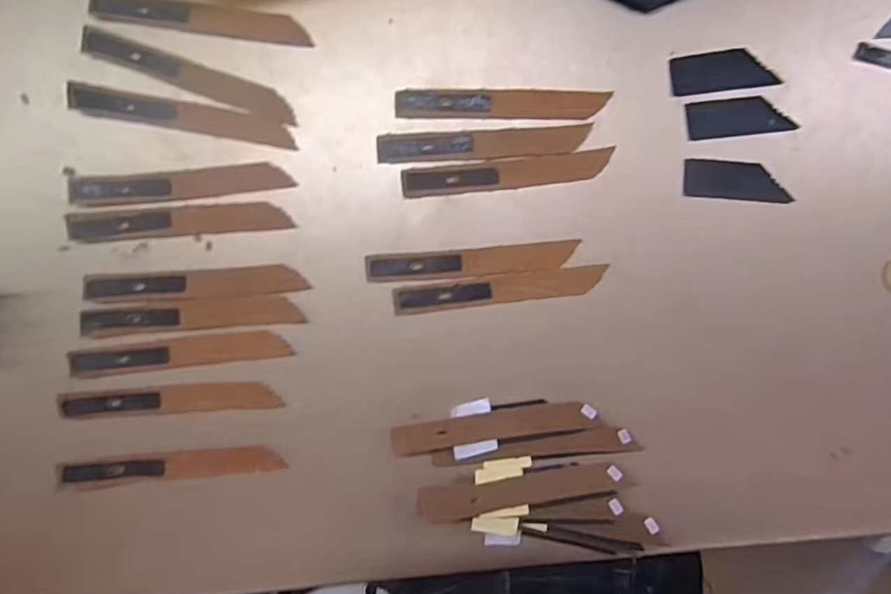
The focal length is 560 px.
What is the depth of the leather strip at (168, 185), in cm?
32.4
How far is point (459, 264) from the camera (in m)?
0.330
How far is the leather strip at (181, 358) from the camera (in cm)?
32.6
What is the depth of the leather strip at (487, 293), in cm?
33.4
